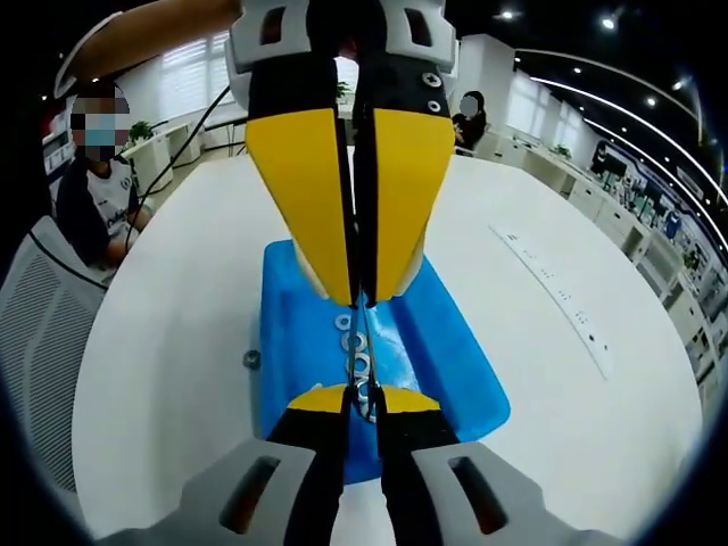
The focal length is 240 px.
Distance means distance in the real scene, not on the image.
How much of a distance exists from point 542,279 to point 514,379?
6.78 inches

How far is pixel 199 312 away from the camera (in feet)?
0.60

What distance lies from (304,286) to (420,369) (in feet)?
0.39

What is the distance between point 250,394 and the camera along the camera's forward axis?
0.14 meters

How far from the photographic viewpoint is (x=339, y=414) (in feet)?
0.26

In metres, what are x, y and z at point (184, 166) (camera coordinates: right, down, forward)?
(-2.917, -1.807, 2.747)

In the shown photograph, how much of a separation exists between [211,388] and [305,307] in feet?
0.34

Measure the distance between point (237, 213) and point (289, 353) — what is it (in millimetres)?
247

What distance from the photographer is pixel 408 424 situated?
72 mm

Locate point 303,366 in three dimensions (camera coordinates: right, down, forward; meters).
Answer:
(-0.045, 0.063, 0.160)

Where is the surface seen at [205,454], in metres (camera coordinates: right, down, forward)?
(-0.107, 0.117, 0.100)

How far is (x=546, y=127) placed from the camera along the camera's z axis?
3.27 metres

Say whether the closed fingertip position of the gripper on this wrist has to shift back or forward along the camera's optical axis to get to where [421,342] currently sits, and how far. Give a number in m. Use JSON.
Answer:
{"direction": "forward", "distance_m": 0.053}

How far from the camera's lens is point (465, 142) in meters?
1.79

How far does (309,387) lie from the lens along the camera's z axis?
149 mm

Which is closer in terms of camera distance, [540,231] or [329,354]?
[329,354]

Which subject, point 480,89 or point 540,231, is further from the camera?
point 480,89

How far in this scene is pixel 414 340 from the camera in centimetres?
18.2

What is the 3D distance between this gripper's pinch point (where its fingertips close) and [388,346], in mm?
56

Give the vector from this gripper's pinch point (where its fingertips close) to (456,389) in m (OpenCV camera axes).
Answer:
(0.055, 0.011, 0.012)

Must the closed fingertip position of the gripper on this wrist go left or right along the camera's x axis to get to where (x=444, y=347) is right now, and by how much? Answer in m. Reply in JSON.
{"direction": "right", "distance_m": 0.049}

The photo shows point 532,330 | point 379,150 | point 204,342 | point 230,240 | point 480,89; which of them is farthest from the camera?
point 480,89

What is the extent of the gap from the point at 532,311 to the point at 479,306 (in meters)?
0.07

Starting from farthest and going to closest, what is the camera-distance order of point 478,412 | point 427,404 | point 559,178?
point 559,178, point 478,412, point 427,404

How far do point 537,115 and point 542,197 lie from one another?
508.3 cm

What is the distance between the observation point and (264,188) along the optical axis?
1.227ft

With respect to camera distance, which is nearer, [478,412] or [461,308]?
[478,412]
